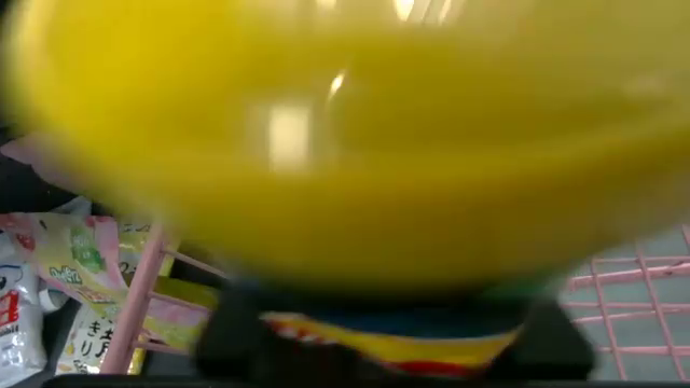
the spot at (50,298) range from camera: 0.463 metres
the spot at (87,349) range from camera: 0.399 metres
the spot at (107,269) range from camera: 0.214 metres
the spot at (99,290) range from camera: 0.240 metres
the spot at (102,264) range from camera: 0.215 metres
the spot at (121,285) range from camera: 0.214 metres
